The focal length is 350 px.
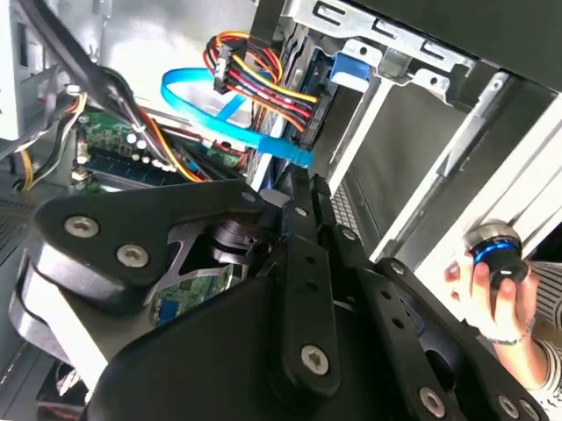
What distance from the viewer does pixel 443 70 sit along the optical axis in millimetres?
151

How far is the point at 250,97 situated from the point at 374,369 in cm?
12.7

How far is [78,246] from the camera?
67mm

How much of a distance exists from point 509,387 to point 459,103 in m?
0.11

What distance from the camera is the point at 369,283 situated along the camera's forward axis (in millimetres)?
95

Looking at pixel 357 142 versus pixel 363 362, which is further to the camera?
pixel 357 142

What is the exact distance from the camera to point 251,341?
6.9cm

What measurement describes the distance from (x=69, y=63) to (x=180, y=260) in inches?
5.79

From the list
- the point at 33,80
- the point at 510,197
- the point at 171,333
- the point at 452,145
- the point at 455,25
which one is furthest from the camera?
the point at 510,197

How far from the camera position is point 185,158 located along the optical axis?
279 millimetres

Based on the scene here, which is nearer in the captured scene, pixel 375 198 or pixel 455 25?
pixel 455 25

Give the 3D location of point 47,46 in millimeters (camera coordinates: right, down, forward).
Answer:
(-117, -83, 174)

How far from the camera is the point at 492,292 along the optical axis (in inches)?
15.72

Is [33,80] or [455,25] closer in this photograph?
[455,25]

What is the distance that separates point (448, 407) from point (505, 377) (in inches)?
1.26

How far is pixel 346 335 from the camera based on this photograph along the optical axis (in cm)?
8.2

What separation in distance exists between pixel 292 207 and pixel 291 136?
7.3 cm

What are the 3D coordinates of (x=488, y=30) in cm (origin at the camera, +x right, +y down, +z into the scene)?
(7.9, -6.8, 13.0)

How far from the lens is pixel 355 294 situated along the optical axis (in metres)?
0.10

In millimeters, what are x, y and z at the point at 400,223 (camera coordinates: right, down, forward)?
(66, 8, 190)

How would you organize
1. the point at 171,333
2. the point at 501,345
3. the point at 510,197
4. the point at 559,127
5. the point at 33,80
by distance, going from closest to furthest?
the point at 171,333 < the point at 33,80 < the point at 559,127 < the point at 510,197 < the point at 501,345

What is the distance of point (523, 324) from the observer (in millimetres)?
419

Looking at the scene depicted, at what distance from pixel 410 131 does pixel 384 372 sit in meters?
0.20
